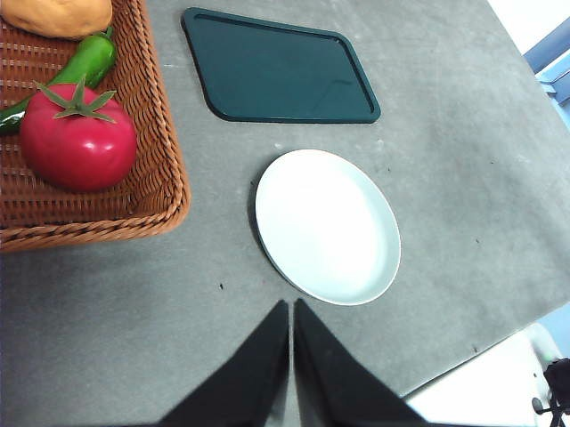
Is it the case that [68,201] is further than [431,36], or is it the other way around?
[431,36]

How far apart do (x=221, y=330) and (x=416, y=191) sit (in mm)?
341

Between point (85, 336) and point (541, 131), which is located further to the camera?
point (541, 131)

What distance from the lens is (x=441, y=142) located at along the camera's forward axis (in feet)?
2.108

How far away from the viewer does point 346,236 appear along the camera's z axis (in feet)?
1.514

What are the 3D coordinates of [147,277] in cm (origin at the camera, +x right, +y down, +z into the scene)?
(-12.1, 5.3, 34.1)

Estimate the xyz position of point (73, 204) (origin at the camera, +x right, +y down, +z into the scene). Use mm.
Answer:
(-177, -8, 330)

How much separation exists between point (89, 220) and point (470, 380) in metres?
0.431

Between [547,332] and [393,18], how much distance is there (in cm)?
58.0

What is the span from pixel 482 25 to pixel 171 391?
3.276 ft

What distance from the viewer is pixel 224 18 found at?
51.4 cm

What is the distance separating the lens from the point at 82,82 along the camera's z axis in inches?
11.89

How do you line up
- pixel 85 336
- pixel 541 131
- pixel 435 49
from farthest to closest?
pixel 541 131
pixel 435 49
pixel 85 336

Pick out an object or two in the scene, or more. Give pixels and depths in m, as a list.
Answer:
- tomato (77, 137): 0.279 m
- basket (161, 170): 0.331 m
- plate (327, 225): 0.454 m
- green pepper (85, 62): 0.352 m

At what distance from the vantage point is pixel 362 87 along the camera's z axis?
596 millimetres

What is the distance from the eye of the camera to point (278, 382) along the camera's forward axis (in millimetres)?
96

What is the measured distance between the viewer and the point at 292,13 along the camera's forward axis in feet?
1.969

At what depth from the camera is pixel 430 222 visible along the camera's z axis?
54.7cm
